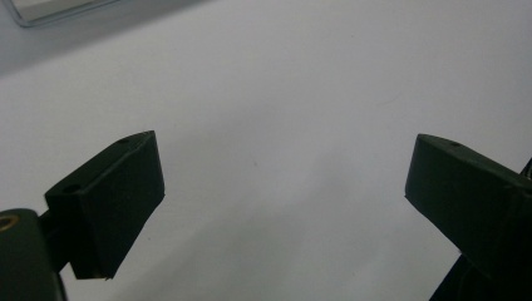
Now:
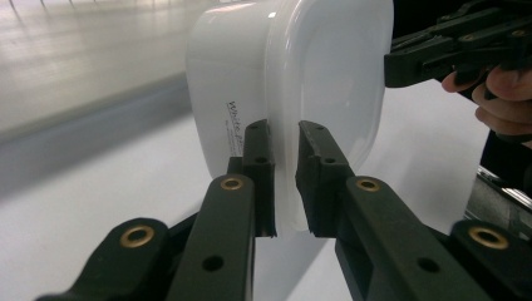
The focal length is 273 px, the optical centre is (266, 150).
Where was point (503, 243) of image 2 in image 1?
on the gripper
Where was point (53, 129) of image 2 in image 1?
out of view
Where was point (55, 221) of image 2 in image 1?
[178, 36]
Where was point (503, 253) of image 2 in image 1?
on the gripper
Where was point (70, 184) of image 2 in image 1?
[185, 16]
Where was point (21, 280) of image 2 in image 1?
[163, 65]
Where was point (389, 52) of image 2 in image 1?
out of view
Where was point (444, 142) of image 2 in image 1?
out of view
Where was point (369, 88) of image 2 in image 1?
out of view
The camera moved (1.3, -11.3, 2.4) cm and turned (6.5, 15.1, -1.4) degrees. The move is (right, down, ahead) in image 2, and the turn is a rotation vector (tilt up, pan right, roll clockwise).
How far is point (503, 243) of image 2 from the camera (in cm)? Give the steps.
Match in image 1: it moves with the camera, so can't triangulate
Depth by eye ≈ 5.8 cm
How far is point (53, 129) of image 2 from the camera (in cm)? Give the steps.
Match in image 1: out of view, so can't triangulate
Depth by eye ≈ 21.2 cm
